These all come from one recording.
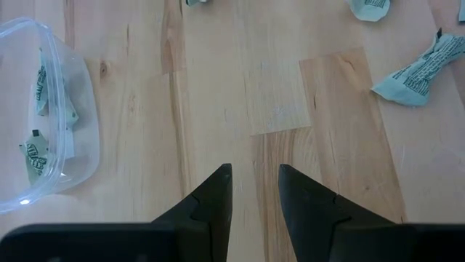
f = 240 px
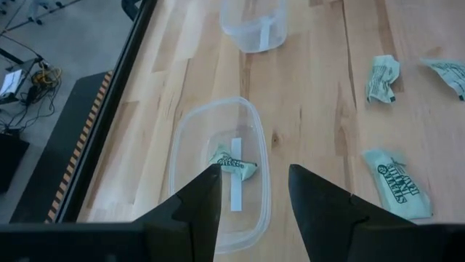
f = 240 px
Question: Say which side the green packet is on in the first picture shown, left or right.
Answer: Left

